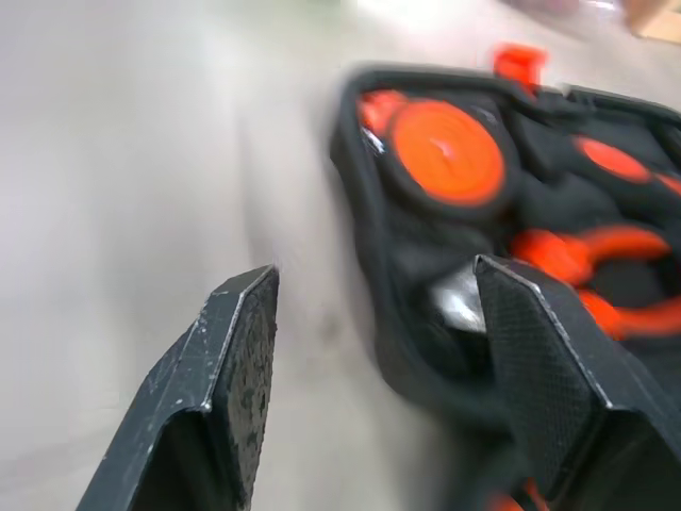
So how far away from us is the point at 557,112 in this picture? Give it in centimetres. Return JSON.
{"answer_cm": 21.0}
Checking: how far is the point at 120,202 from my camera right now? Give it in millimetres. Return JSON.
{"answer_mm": 145}
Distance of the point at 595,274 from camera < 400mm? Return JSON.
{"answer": true}
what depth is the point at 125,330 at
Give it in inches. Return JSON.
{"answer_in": 4.9}
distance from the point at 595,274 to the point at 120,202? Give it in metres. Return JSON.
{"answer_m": 0.188}
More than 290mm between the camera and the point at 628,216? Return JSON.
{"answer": false}
